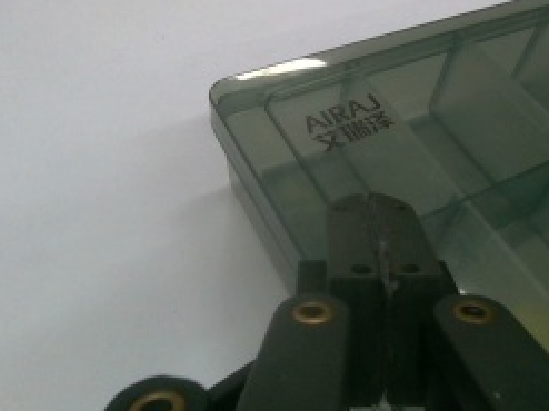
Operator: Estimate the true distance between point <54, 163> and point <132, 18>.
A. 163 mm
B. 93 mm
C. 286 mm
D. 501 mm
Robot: B
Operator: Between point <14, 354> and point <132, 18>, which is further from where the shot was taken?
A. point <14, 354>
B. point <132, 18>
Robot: B
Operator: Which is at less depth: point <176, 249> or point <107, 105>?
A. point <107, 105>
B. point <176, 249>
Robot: B
